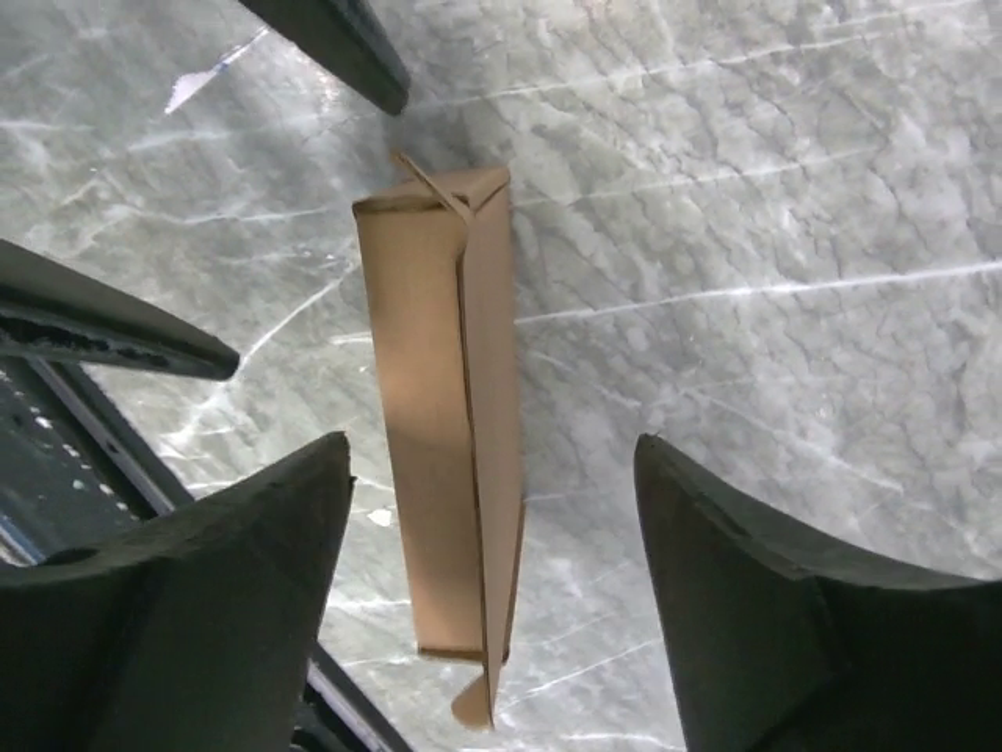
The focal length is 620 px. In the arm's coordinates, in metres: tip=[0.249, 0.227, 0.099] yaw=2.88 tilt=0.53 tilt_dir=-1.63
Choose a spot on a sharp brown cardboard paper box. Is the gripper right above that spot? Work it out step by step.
Sharp brown cardboard paper box: pixel (432, 234)
Spot straight below the gripper: (501, 416)
Gap right in the picture ≈ -0.012 m
Gap up in the picture ≈ 0.051 m
Picture right, in the arm's axes = (cos(yaw), sin(yaw)) = (cos(2.88), sin(2.88)) = (-0.966, 0.259)
Picture up, in the arm's axes = (-sin(yaw), cos(yaw)) = (-0.259, -0.966)
Move = gap right × picture right + gap up × picture up = -0.012 × (-0.966, 0.259) + 0.051 × (-0.259, -0.966) = (-0.002, -0.052) m
New position = tip + move = (0.249, 0.227) + (-0.002, -0.052) = (0.247, 0.175) m
Distance to move = √((-0.002)² + (-0.052)²) = 0.052 m
Lined up (within 0.02 m)? 0.052 ≥ 0.02, so no
